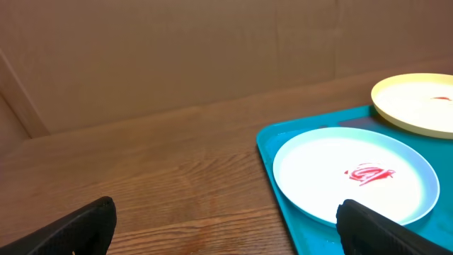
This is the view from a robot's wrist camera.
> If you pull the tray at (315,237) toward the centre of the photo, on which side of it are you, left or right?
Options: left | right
left
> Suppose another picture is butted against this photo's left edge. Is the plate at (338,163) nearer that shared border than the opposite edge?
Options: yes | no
no
